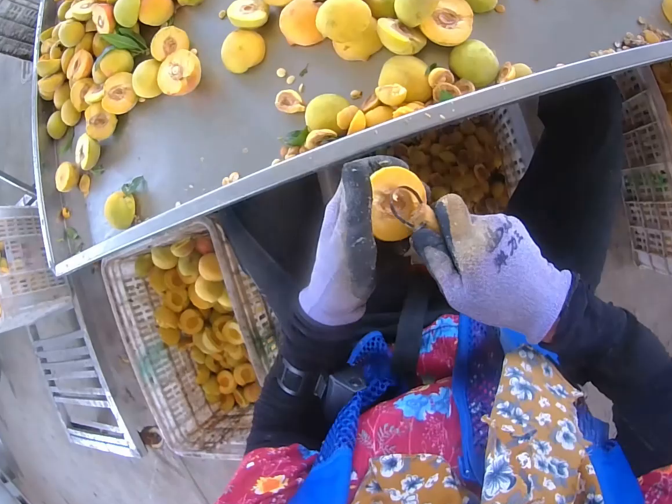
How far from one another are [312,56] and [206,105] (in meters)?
0.17

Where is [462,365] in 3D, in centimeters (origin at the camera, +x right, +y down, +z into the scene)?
(13.0, 11.7, 33.4)

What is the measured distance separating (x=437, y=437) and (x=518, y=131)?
47.8 centimetres

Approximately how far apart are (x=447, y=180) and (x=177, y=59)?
0.54 meters

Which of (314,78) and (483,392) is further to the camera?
(314,78)

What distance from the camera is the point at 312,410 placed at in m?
0.34

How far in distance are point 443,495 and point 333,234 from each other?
0.669 ft

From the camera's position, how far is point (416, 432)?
270mm

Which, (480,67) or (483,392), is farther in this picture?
(480,67)

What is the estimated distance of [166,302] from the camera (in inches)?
31.76

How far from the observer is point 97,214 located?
0.53 metres

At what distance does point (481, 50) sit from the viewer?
332 mm

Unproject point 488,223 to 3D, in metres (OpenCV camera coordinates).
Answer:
(0.116, -0.020, 0.252)

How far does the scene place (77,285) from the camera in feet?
3.01

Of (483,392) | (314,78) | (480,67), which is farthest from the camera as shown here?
(314,78)

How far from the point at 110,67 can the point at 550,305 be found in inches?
25.73

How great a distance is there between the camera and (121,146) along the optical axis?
502mm

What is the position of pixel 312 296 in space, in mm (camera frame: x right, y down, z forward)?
(-20, 38, 301)

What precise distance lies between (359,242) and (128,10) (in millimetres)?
537

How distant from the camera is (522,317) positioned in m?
0.24

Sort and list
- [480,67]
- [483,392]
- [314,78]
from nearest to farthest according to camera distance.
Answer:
[483,392] < [480,67] < [314,78]

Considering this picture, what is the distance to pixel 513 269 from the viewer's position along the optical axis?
24.2 centimetres
